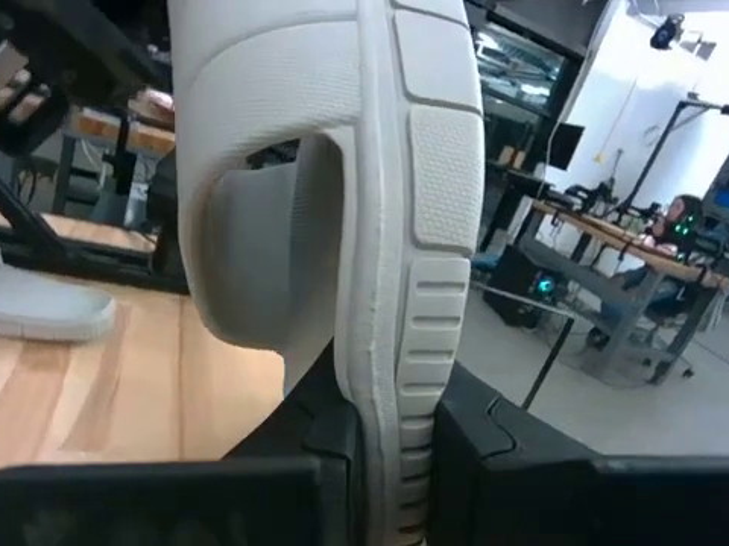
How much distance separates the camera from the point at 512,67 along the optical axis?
4.766m

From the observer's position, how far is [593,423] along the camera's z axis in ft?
8.697

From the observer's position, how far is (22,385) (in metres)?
0.399

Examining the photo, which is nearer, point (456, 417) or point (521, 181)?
point (456, 417)

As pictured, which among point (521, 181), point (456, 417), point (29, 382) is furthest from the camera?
point (521, 181)

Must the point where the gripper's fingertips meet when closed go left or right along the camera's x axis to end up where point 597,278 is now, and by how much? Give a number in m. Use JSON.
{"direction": "right", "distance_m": 1.562}

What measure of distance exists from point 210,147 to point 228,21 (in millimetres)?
23

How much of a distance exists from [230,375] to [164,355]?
7.0 centimetres

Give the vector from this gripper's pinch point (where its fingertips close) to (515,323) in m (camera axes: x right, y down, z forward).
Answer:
(1.098, 0.356, 3.582)

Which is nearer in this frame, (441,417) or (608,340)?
(441,417)

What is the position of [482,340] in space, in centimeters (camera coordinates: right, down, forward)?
(75.0, 43.3, 322.1)

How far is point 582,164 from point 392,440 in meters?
5.029

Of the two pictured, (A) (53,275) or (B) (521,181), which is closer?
(A) (53,275)

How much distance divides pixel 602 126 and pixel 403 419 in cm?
543.4

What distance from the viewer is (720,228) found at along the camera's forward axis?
3.526 m

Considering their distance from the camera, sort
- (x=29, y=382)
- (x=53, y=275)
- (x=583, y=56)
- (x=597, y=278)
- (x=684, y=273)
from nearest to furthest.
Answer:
(x=29, y=382)
(x=53, y=275)
(x=684, y=273)
(x=597, y=278)
(x=583, y=56)

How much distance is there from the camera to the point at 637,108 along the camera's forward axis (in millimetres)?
4753

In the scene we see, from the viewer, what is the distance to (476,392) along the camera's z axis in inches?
3.04

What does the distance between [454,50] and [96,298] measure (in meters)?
0.521

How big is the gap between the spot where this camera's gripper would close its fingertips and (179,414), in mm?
384

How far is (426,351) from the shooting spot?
0.256 ft

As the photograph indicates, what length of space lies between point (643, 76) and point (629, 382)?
9.865 feet

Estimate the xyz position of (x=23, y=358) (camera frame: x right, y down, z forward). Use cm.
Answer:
(-30.5, 7.7, 42.6)

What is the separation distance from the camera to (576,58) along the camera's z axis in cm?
479.2

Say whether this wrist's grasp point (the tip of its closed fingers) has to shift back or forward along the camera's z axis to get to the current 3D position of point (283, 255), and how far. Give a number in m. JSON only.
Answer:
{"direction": "forward", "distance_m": 0.050}

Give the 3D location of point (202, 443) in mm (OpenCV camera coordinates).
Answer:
(-137, 145, 413)

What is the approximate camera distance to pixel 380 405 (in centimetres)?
7.7
